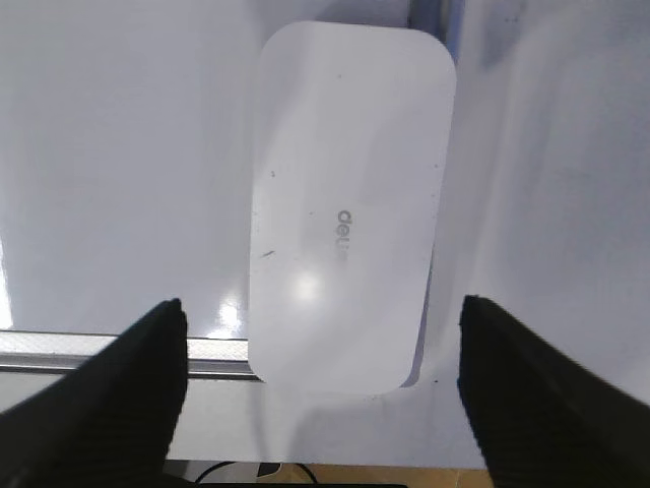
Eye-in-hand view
Query: How far are you from the eraser? Measure from the fingertips. Measure in inches. Just the number.
Result: 2.1
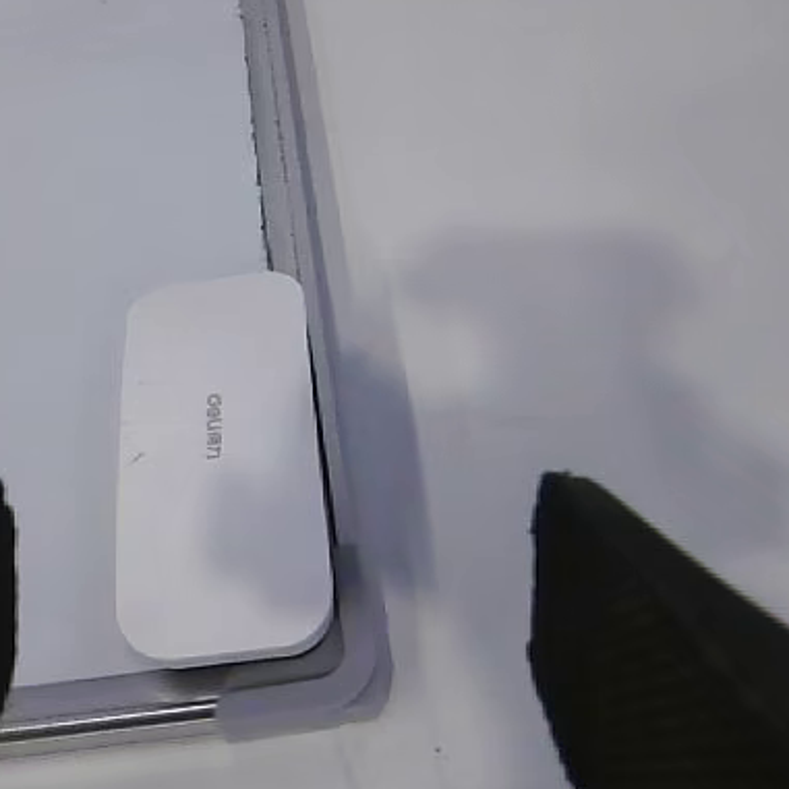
Query: How far are you from the eraser? Measure from the fingertips. Measure in inches. Just the number.
Result: 7.1
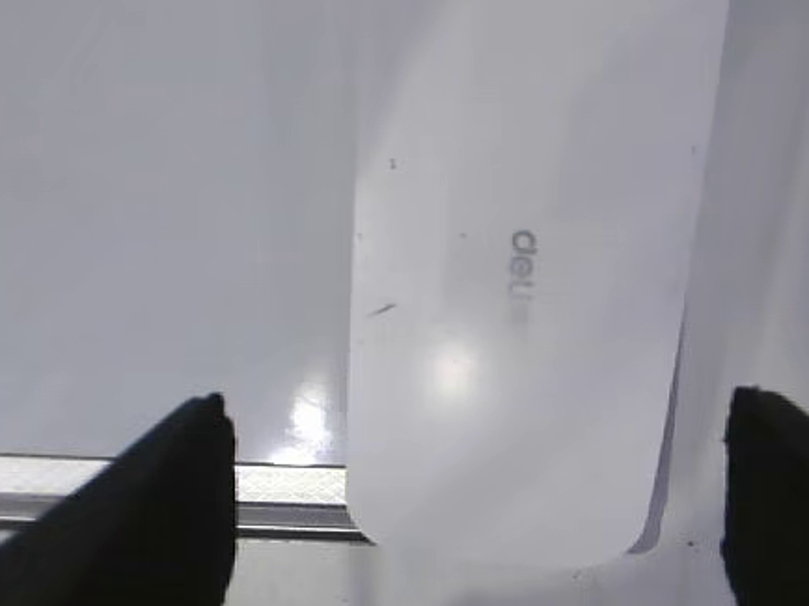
Query: How far are you from the eraser at (530,219)? Measure from the fingertips. Measure in inches. Just the number.
Result: 2.1
